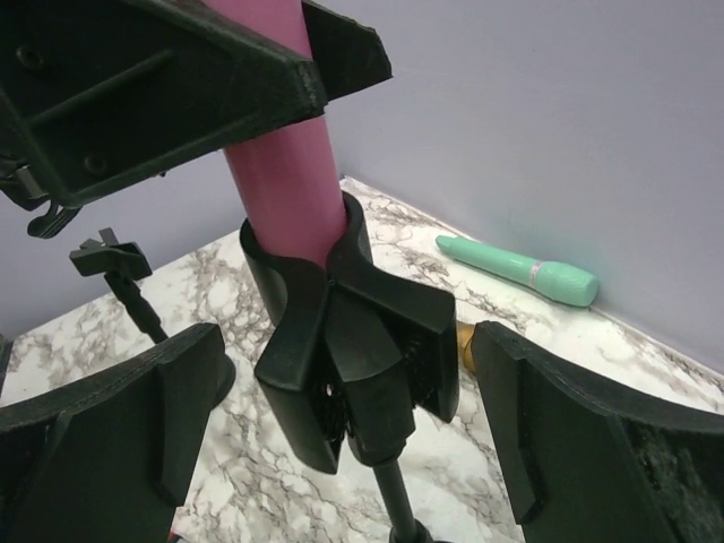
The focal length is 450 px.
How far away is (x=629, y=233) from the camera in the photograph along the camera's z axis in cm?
43.5

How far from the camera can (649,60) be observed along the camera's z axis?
0.344 m

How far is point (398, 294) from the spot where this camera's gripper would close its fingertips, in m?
0.037

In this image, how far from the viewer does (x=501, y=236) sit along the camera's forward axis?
2.030 ft

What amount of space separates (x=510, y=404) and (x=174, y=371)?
0.085m

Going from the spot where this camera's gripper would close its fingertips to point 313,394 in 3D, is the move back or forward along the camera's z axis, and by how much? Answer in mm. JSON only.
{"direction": "back", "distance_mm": 36}

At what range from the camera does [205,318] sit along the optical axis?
2.250 ft

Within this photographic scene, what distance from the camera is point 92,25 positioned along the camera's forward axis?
11.1 centimetres

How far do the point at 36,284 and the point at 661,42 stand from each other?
3.181 feet

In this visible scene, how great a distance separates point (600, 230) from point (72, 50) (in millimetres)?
476

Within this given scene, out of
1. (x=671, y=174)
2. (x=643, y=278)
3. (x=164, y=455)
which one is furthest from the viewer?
(x=643, y=278)

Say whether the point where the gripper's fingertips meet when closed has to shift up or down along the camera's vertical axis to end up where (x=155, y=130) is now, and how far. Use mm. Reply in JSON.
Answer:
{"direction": "up", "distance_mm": 59}

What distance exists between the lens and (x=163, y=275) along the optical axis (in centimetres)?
82.8

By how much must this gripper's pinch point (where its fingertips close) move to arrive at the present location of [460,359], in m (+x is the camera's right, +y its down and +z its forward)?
(0.112, 0.074, 0.341)

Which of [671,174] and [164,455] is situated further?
[671,174]

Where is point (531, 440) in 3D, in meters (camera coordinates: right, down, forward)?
(0.037, 0.037, 0.099)

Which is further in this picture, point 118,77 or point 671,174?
point 671,174

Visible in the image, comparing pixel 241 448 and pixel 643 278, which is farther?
pixel 241 448

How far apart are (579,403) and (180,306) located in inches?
29.04

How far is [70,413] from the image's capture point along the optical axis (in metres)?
0.074

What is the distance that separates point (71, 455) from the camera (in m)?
0.072

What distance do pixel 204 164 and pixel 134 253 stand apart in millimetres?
486

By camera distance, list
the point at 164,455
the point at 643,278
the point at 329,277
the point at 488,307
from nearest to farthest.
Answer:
the point at 164,455, the point at 329,277, the point at 643,278, the point at 488,307

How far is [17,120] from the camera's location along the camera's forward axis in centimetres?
11.9

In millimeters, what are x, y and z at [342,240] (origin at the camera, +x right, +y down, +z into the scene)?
(-7, -11, 144)

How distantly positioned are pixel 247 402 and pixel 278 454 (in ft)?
0.301

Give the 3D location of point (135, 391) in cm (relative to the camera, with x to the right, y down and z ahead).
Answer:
(-4.8, 2.5, 9.2)
